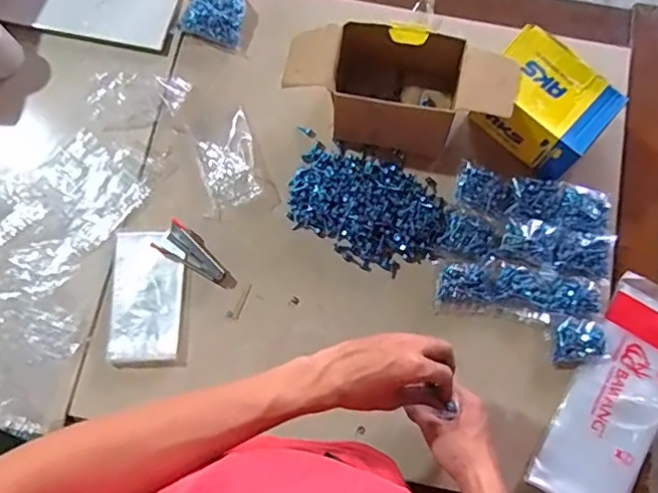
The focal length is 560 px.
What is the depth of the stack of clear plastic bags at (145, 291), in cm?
66.0
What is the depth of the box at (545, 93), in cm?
67.1
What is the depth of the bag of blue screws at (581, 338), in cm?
65.2
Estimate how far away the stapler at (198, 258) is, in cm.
66.6
